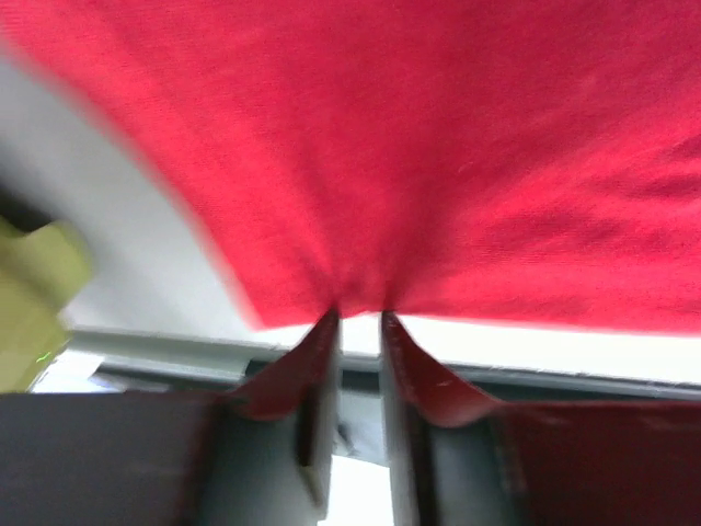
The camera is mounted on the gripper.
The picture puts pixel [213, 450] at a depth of 4.0 centimeters.
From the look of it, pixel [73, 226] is 17.7 centimeters from the camera.
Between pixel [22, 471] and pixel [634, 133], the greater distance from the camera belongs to pixel [634, 133].
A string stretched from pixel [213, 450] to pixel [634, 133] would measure 9.5 centimeters.
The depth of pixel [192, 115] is 11.1 centimeters.
